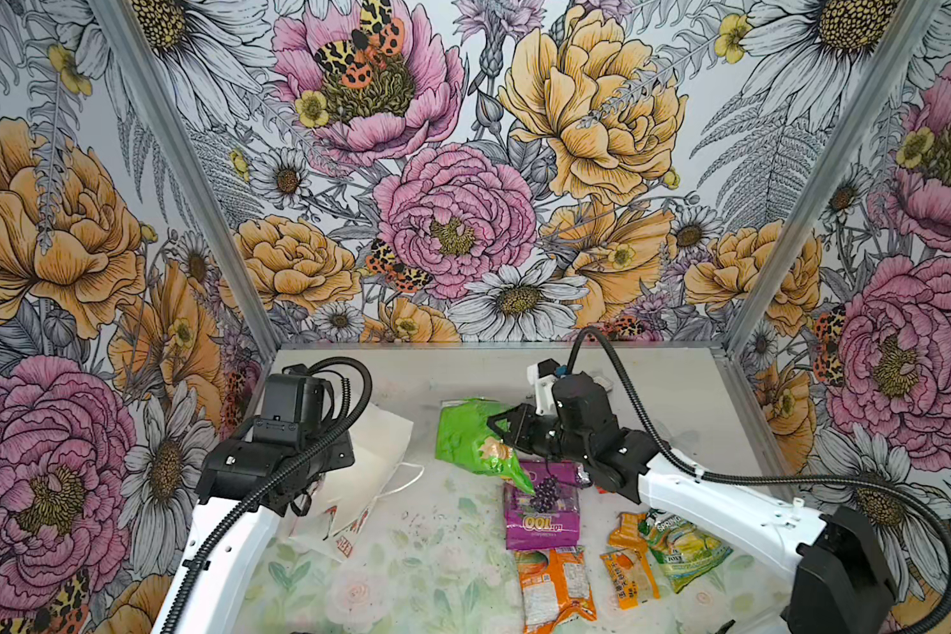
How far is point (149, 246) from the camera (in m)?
0.811
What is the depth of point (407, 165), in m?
0.917
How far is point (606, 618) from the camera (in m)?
0.823
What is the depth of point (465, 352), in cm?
126.1
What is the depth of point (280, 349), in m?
1.229
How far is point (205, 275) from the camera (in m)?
0.977
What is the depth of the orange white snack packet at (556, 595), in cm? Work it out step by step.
Edges: (520, 598), (593, 592)
Real size: about 12.8 cm
Apparent size = sqrt((593 - 520)^2 + (598 - 592)^2) = 73 px
Focal length: about 490 px
Depth = focal length * real size / apparent size = 490 * 12.8 / 73 = 85.9 cm
